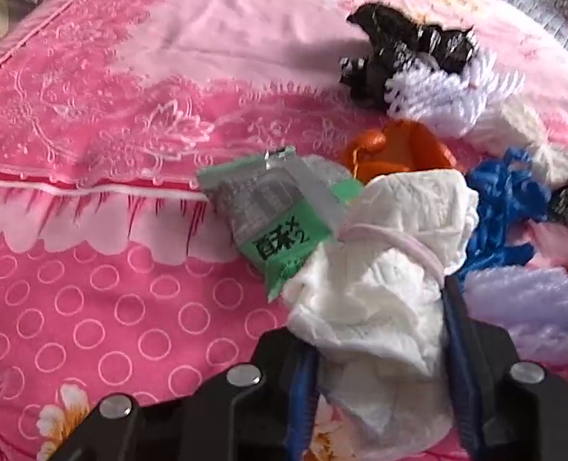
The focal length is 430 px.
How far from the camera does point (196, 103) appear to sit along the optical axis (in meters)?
0.295

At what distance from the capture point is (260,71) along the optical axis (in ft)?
1.091

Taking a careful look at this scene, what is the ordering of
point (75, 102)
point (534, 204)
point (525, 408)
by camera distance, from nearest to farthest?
point (525, 408) < point (534, 204) < point (75, 102)

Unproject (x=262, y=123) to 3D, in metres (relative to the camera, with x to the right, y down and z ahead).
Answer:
(-0.016, -0.072, 0.288)

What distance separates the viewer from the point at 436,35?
0.318 meters

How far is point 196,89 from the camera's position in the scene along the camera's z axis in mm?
305

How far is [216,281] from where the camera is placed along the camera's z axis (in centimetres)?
19.7

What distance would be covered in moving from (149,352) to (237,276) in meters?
0.055

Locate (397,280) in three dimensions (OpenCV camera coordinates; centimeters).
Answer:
(2.6, 1.2, 9.7)

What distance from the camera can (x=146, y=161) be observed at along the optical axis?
0.820ft

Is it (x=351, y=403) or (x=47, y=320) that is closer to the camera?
(x=351, y=403)

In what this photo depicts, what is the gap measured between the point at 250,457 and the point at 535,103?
0.390 metres

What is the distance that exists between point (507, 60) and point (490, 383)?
1.401ft

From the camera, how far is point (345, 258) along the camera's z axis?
0.105 m

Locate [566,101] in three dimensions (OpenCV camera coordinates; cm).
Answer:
(27.3, -12.5, 34.1)

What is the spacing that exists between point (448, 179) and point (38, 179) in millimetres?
229

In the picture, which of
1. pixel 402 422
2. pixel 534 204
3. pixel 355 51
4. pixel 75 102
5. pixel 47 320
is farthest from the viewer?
pixel 355 51

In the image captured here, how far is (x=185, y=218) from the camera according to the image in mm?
221

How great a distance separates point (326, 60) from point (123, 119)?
182 mm

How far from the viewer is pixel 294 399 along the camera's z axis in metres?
0.080

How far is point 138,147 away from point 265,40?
0.180 meters

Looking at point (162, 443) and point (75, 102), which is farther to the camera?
point (75, 102)

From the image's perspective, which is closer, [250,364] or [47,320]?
[250,364]
